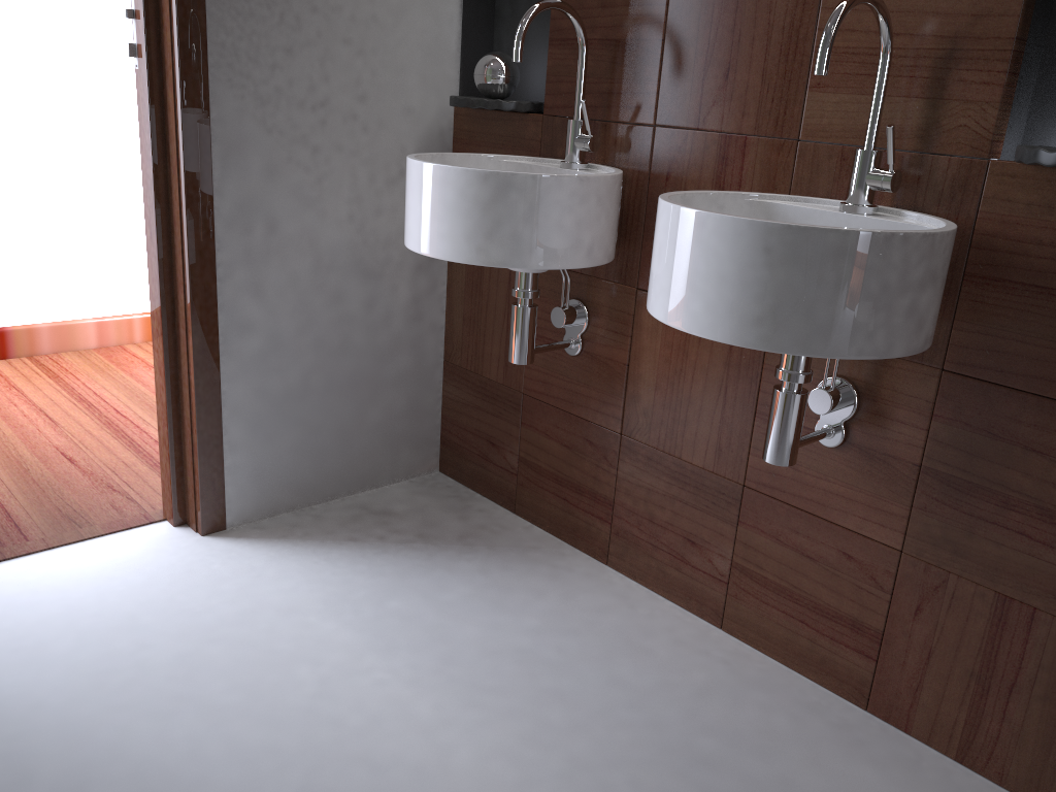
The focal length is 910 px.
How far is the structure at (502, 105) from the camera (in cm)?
207.7
